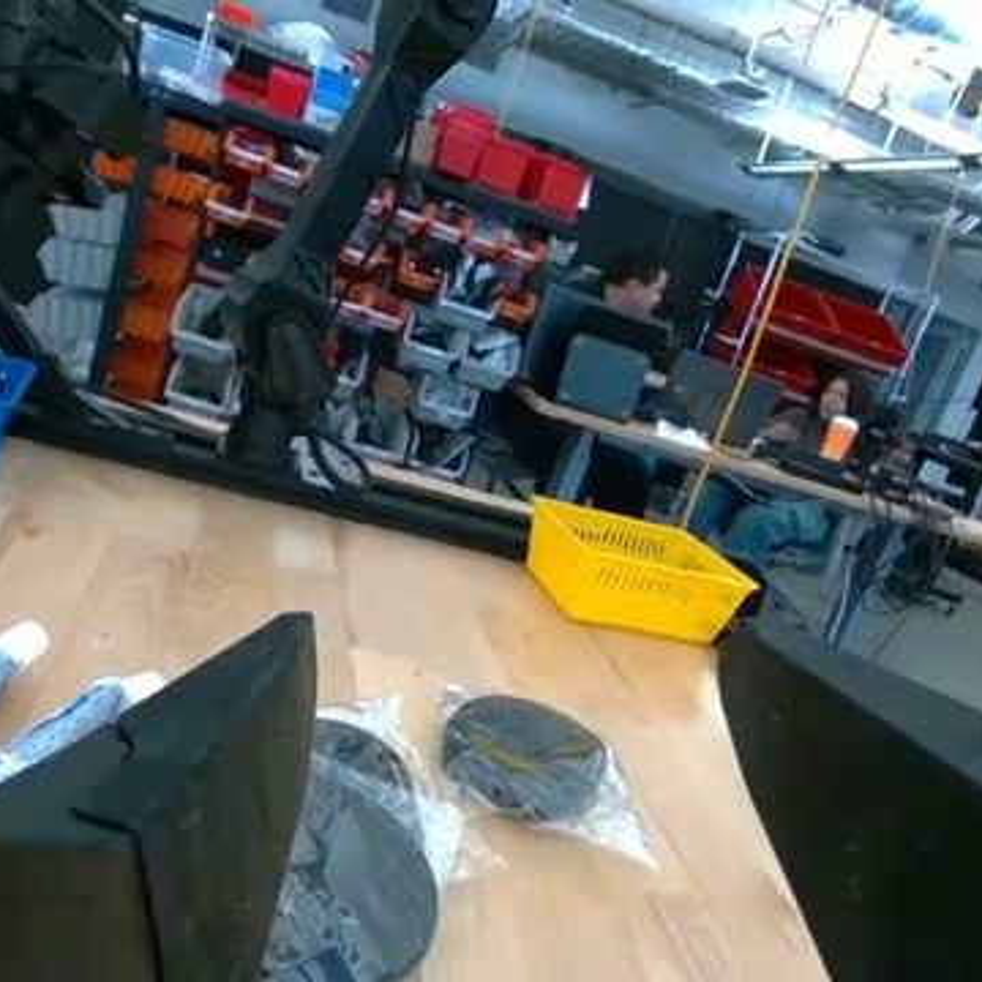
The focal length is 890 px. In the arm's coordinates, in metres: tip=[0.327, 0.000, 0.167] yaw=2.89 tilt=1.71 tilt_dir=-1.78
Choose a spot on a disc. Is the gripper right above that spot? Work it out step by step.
Disc: pixel (525, 754)
Spot straight below the gripper: below the image
Gap right in the image: about 0.079 m
Gap up in the image: about 0.278 m
Image right, in the arm's axes = (cos(yaw), sin(yaw)) = (cos(2.89), sin(2.89)) = (-0.969, 0.249)
Image up, in the arm's axes = (-sin(yaw), cos(yaw)) = (-0.249, -0.969)
Move = gap right * image right + gap up * image up = 0.079 * (-0.969, 0.249) + 0.278 * (-0.249, -0.969) = (-0.146, -0.250) m
Target = tip + move = (0.327, 0.000) + (-0.146, -0.250) = (0.181, -0.250) m
Distance to move = sqrt((-0.146)^2 + (-0.250)^2) = 0.290 m
Lined up (within 0.02 m)? 0.290 >= 0.02, so no
